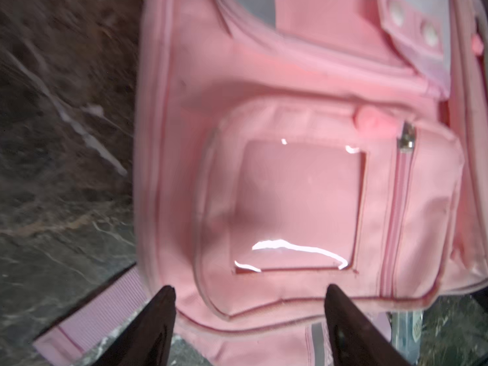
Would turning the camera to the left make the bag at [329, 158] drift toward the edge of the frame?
Yes
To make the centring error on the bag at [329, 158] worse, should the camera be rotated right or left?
Left
